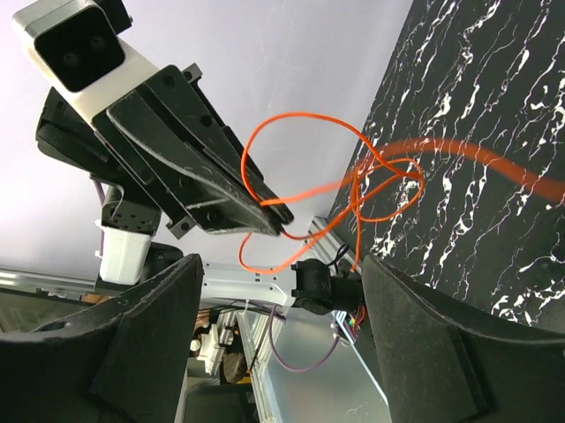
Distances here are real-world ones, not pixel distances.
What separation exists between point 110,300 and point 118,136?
0.14m

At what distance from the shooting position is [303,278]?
598 mm

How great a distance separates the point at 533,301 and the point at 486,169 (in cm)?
18.2

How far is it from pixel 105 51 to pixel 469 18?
0.59 metres

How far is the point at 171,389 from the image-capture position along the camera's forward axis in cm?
10.7

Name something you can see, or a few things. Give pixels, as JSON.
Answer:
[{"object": "orange cable", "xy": [459, 152]}]

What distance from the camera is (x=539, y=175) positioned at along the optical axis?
0.40 m

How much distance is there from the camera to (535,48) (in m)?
0.44

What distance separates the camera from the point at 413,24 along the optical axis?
703 millimetres

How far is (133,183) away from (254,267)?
311 mm

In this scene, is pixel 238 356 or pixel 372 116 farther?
pixel 238 356

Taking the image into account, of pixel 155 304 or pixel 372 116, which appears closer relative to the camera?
pixel 155 304

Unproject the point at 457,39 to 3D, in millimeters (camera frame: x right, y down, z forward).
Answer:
(288, -296, 573)

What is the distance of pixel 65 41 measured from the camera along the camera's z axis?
18.6 cm

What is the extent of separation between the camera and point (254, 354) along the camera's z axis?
1.13 m

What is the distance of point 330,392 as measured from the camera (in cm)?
68.9

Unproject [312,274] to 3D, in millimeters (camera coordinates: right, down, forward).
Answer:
(46, 104, 606)

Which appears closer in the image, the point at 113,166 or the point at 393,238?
the point at 113,166
